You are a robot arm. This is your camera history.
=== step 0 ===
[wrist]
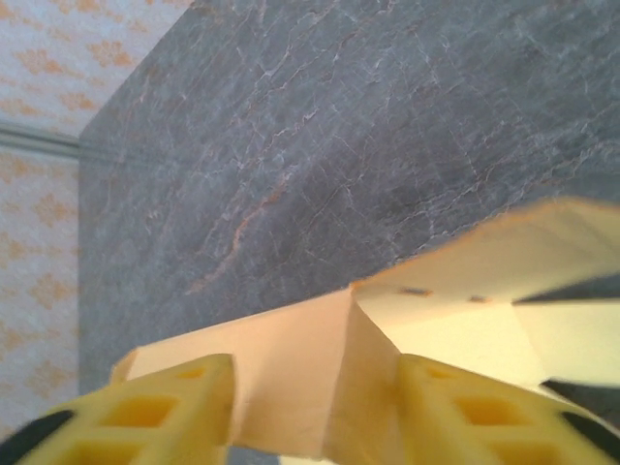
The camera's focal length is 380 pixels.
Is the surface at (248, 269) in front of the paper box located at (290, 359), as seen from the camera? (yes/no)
no

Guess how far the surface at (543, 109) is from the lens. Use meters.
0.175 meters

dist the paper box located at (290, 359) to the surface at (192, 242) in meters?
0.304 meters

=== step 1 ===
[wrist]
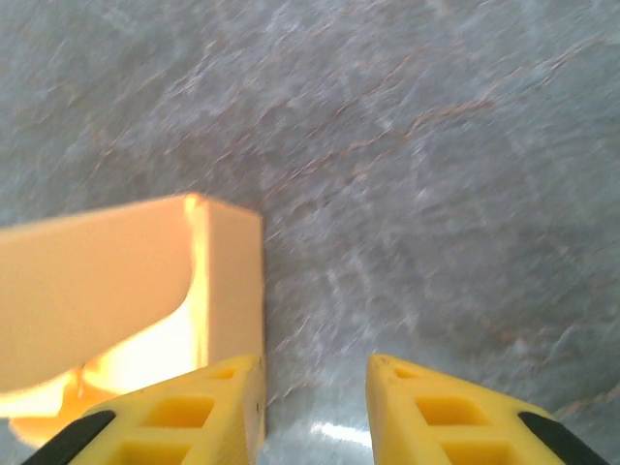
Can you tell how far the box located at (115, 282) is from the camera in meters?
0.101 meters

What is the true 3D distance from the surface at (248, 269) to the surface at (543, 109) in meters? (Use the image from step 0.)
0.234 meters

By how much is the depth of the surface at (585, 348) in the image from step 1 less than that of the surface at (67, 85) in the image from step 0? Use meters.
0.429 meters

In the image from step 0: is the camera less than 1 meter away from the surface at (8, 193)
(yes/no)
yes

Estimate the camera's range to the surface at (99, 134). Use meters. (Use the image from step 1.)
0.255 meters

